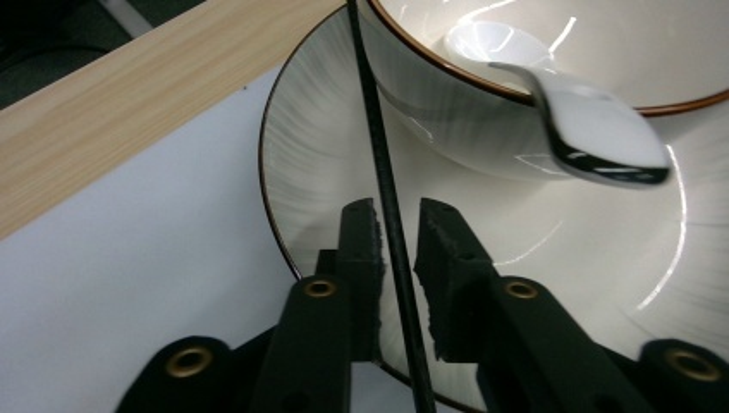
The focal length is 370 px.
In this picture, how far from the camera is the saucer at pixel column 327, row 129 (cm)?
The range from the camera to the saucer at pixel column 327, row 129 is 15cm.
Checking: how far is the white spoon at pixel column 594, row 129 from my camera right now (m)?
The z-distance from the camera to the white spoon at pixel column 594, row 129 is 0.06m.
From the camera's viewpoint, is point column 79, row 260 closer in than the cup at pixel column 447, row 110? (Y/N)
N
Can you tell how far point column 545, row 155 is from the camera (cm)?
In camera coordinates, point column 545, row 155 has a depth of 9cm.
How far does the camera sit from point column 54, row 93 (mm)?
Seen from the camera, point column 54, row 93 lies at a depth of 201mm.
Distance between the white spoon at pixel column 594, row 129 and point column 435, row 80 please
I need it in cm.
The vector from the white spoon at pixel column 594, row 129 to point column 435, row 80 has a length of 4cm.
